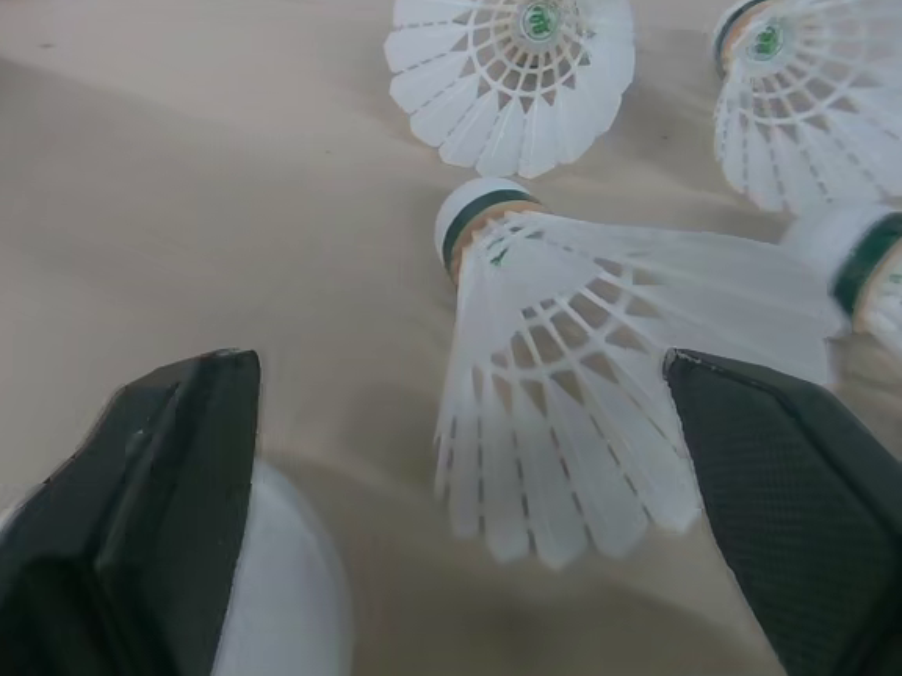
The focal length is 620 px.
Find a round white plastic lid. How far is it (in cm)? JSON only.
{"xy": [479, 186], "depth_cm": 15.2}
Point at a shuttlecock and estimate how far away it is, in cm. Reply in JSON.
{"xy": [511, 46], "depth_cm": 17.8}
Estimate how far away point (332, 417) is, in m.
0.127
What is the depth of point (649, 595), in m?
0.100
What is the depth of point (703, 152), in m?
0.181
